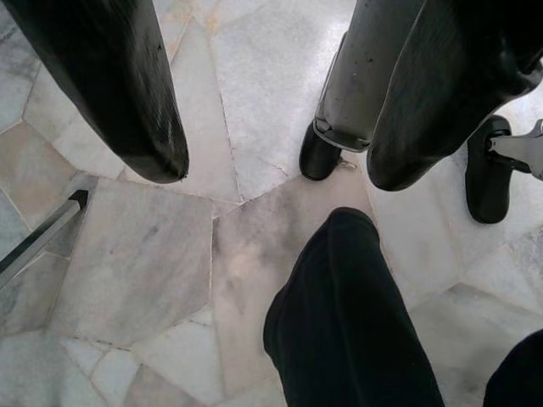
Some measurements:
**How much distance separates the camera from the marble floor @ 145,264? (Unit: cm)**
~63.7 centimeters.

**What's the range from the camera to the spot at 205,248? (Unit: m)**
~0.628 meters.

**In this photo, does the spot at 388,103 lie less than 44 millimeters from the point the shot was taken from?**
No.

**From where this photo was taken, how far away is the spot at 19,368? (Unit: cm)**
~65.8 centimeters.

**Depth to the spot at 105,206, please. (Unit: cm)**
~64.2 centimeters.

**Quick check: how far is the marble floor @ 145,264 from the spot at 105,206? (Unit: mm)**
~135 millimeters.

